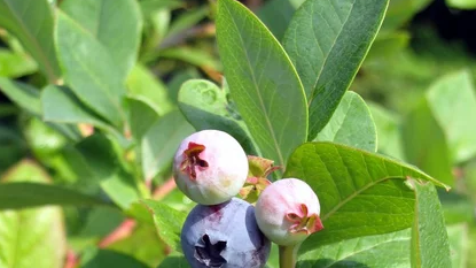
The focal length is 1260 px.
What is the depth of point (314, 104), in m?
0.223
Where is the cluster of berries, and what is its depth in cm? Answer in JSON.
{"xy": [231, 261], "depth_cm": 20.2}
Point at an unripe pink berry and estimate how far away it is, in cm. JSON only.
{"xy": [210, 167], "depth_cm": 19.7}
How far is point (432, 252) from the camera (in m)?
0.195
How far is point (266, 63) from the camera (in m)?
0.213
